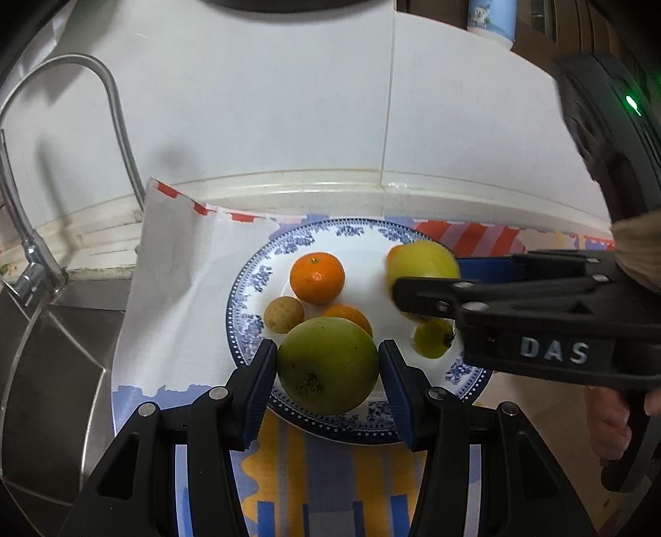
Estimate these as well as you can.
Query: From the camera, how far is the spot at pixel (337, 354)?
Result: Roughly 10.2cm.
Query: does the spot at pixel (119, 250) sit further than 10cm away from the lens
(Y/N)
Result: Y
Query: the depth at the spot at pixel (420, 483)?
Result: It's roughly 10.7cm from the lens.
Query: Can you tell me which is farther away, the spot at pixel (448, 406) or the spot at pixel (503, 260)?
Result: The spot at pixel (503, 260), by depth.
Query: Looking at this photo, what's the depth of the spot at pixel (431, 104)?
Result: It's about 19.7cm away.
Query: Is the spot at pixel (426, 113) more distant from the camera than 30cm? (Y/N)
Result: N
